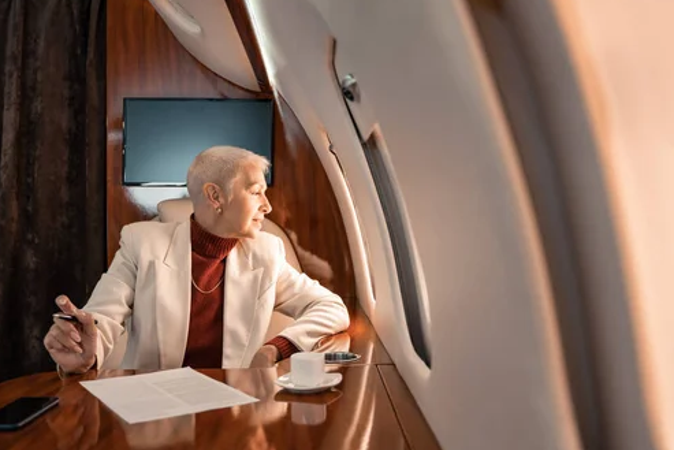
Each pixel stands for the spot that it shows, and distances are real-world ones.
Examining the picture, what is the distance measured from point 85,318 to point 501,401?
1337 mm

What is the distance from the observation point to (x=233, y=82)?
367cm

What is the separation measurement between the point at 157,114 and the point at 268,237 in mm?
1358

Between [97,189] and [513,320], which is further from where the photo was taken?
[97,189]

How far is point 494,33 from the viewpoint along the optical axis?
0.64 metres

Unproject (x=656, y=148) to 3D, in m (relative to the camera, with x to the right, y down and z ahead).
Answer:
(0.23, -0.06, 0.51)

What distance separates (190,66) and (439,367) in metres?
2.93

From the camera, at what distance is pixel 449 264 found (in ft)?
2.93

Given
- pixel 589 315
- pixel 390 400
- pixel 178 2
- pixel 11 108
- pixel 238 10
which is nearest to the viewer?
pixel 589 315

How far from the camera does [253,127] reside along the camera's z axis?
3699 mm

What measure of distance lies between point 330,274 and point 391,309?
1.67 meters

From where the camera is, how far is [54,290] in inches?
159

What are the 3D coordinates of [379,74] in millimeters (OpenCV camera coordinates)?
(58, -206, 973)

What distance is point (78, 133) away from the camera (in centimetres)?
409

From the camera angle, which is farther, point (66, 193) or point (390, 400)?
point (66, 193)

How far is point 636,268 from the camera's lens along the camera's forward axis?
51 centimetres

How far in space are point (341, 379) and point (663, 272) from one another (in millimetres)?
1244

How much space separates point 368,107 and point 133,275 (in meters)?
1.38

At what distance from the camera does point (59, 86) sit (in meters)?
4.07

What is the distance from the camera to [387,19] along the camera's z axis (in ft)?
2.67

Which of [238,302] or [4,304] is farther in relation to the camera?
[4,304]

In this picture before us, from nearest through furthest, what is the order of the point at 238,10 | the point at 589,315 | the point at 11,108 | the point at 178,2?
the point at 589,315, the point at 238,10, the point at 178,2, the point at 11,108

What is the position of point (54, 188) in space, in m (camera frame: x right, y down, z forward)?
(-1.60, -0.21, 4.04)
